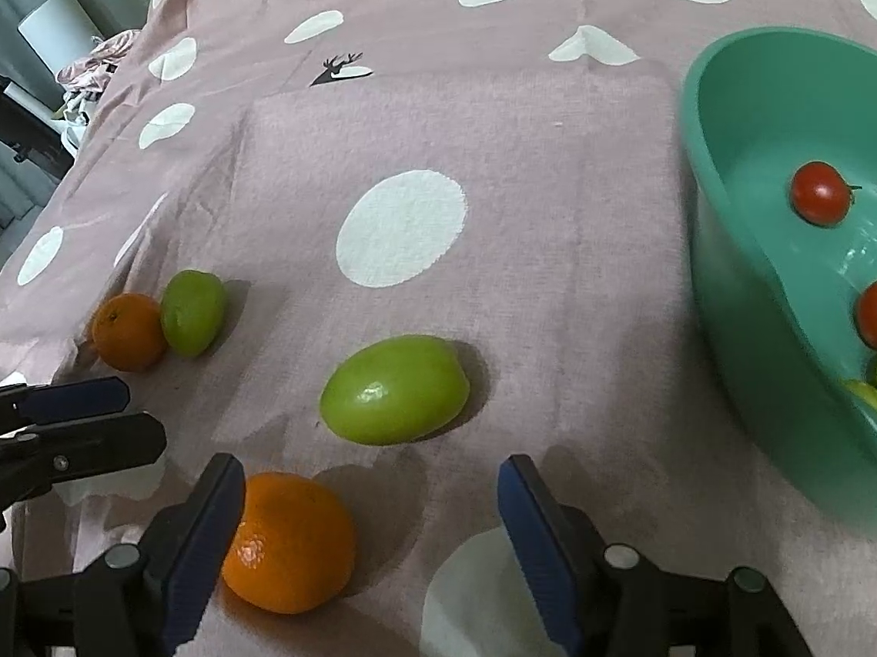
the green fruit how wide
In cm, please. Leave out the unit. 3.5
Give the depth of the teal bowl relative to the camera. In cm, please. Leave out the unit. 15.4
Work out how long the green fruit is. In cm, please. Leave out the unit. 5.2
